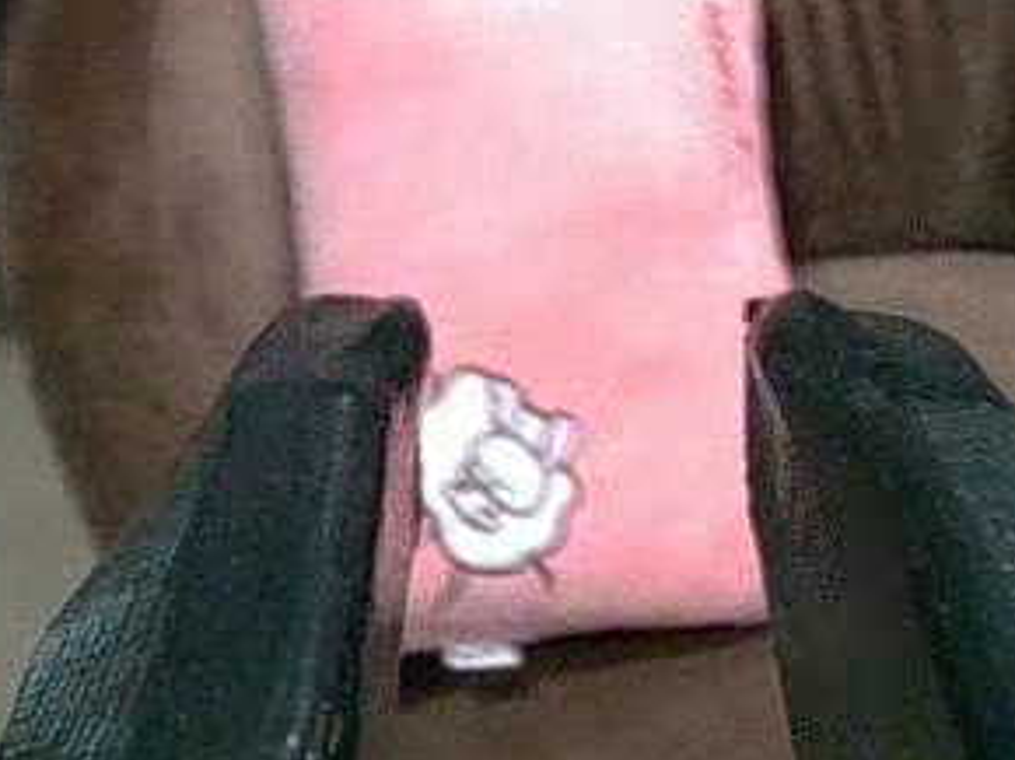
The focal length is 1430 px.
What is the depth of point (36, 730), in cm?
6.3
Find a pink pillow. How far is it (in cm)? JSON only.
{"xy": [512, 54], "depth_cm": 65.6}
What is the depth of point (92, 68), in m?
0.678
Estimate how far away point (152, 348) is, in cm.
63.8
